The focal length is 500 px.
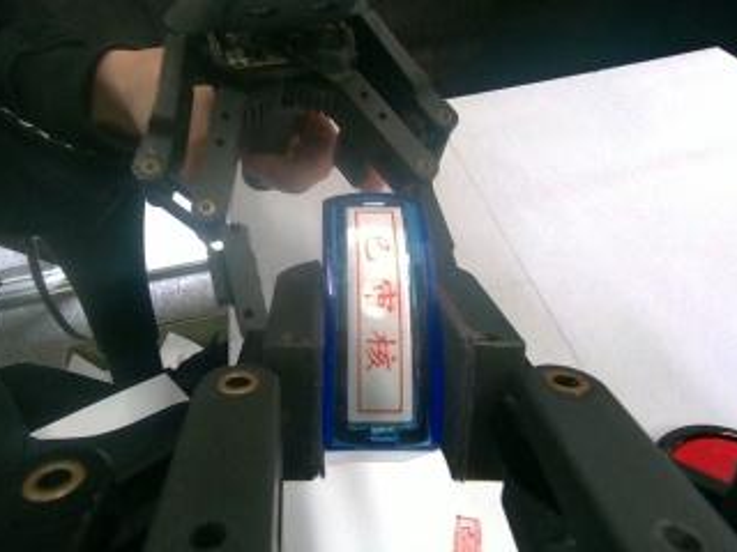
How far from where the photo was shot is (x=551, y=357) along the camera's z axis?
0.294 meters

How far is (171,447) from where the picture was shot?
0.065m

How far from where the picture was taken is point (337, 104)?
7.12 inches

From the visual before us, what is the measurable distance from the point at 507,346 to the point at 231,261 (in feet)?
0.358

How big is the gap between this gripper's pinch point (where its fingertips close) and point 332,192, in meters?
0.312

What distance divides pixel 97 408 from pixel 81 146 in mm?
175

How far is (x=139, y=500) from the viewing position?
6.0cm

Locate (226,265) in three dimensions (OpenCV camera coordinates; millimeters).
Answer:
(-47, -3, 161)

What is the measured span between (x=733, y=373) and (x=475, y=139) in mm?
260

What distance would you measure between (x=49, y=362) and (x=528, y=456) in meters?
1.409

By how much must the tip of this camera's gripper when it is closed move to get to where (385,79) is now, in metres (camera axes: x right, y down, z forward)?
(0.007, -0.080, 0.075)

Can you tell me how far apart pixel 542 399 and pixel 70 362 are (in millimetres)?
1229

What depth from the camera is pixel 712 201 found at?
373 millimetres

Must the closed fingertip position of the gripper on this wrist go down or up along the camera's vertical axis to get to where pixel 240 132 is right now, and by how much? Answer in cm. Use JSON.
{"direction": "up", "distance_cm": 5.7}

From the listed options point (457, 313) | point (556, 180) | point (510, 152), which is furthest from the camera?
point (510, 152)

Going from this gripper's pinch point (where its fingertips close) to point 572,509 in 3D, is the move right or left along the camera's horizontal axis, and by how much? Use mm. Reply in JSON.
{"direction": "right", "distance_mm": 23}

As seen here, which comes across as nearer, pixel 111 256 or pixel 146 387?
pixel 146 387

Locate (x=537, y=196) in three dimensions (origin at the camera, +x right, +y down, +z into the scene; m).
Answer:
(0.127, -0.060, 0.392)

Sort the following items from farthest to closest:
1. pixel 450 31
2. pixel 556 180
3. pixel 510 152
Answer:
pixel 450 31 > pixel 510 152 > pixel 556 180

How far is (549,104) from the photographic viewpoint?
0.476 meters

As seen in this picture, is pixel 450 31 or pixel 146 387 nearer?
pixel 146 387

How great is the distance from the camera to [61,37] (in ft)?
0.805

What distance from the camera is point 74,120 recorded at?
0.242 metres

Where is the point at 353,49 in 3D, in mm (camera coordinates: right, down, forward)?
(-6, -82, 181)

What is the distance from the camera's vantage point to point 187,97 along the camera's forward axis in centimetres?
17.0

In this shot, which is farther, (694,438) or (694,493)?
(694,438)

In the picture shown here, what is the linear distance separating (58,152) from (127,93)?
57mm
